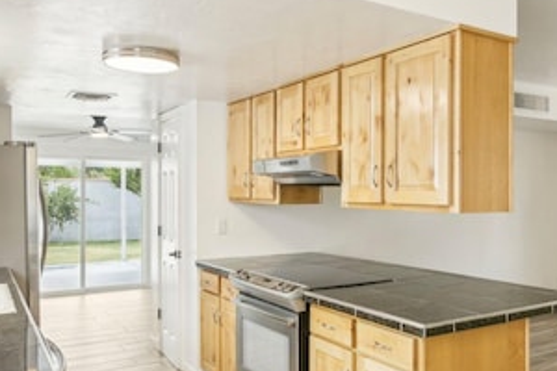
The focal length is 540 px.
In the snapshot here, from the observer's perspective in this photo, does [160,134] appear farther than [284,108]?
Yes

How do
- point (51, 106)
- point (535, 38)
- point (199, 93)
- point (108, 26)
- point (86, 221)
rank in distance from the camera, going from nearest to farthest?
point (108, 26), point (535, 38), point (199, 93), point (51, 106), point (86, 221)

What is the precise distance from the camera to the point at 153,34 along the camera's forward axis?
2596 mm

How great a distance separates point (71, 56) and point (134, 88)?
883 mm

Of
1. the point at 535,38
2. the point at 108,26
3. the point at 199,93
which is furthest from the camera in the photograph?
the point at 199,93

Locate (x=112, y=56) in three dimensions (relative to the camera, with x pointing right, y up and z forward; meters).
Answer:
(-0.80, 0.64, 2.82)

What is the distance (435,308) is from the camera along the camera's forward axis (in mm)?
2279

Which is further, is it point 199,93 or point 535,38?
point 199,93

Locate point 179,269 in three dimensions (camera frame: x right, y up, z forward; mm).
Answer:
(-780, -686, 4532)

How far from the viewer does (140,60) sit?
280cm

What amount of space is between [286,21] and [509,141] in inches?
43.6

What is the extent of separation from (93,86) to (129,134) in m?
4.28

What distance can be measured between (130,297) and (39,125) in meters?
2.60

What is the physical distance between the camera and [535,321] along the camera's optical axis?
569 cm

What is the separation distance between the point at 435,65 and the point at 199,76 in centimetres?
168

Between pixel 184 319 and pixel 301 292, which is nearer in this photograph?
pixel 301 292

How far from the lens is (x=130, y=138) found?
25.2 feet

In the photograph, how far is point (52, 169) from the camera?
332 inches

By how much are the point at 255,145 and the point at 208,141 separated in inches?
22.2

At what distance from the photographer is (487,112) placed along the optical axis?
2.26m

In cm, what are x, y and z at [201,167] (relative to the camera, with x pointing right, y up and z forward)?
(-58, 14, 439)

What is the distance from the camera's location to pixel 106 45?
2.79m

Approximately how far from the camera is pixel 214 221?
437cm
